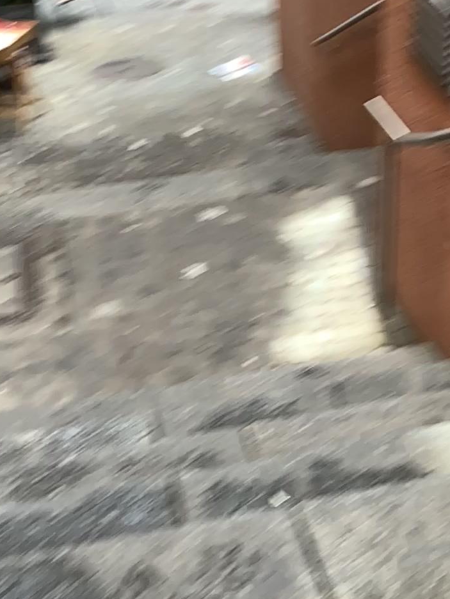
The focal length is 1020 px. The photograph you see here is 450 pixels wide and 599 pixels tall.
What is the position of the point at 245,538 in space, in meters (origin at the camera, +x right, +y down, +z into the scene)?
(0.04, 0.50, 2.13)

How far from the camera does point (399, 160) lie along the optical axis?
11.7ft

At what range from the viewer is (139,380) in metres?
3.91

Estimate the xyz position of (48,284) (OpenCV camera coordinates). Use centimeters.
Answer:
(-80, -6, 472)

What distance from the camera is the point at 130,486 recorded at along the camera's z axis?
2.58m

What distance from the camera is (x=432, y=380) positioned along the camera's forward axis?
3.28m

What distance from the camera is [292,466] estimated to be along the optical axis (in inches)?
101

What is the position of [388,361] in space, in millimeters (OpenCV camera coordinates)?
(594, 225, 3665)

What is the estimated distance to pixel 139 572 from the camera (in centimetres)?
207

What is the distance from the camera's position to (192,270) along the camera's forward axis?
186 inches

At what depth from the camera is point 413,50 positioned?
335cm

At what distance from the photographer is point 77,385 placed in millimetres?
3914
